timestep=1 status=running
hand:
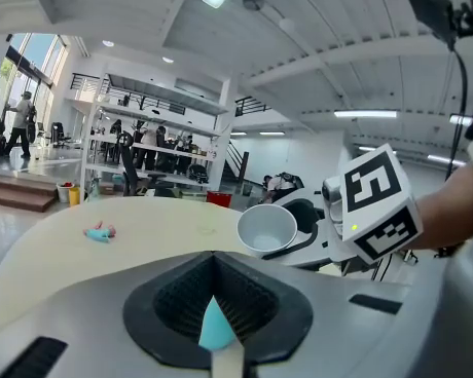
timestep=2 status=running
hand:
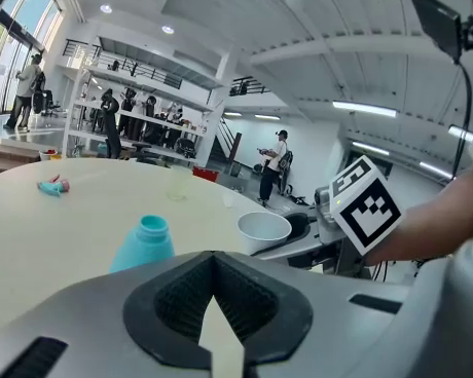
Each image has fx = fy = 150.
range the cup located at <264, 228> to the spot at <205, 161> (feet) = 8
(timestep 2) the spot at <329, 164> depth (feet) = 15
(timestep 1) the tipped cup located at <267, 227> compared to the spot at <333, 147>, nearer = tipped cup located at <267, 227>
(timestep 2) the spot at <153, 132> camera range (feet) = 8
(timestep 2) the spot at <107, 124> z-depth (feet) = 3
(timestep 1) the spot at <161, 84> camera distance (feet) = 5
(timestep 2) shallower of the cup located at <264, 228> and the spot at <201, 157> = cup located at <264, 228>
